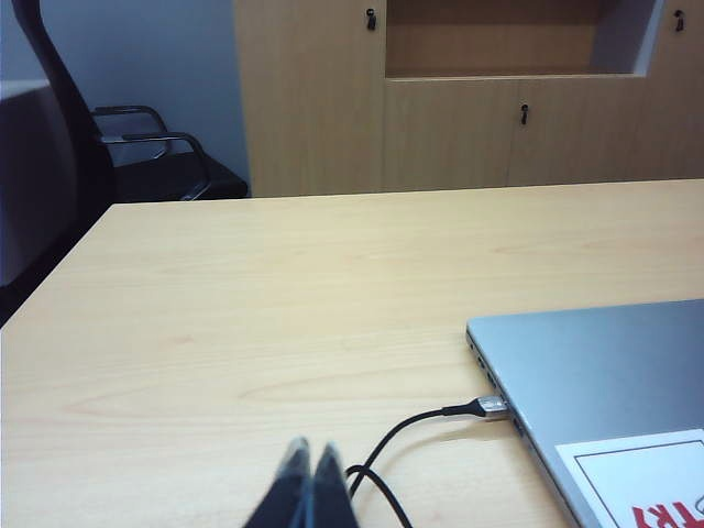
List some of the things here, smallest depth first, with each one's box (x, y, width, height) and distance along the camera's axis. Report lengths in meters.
1. black USB cable: [346, 396, 162, 132]; 0.316 m
2. silver laptop: [466, 299, 238, 229]; 0.332 m
3. wooden cabinet: [234, 0, 151, 197]; 1.740 m
4. wooden cabinet: [383, 80, 134, 111]; 1.906 m
5. wooden cabinet: [508, 76, 137, 110]; 1.962 m
6. black office chair: [12, 0, 236, 223]; 2.020 m
7. wooden cabinet: [630, 0, 74, 179]; 2.038 m

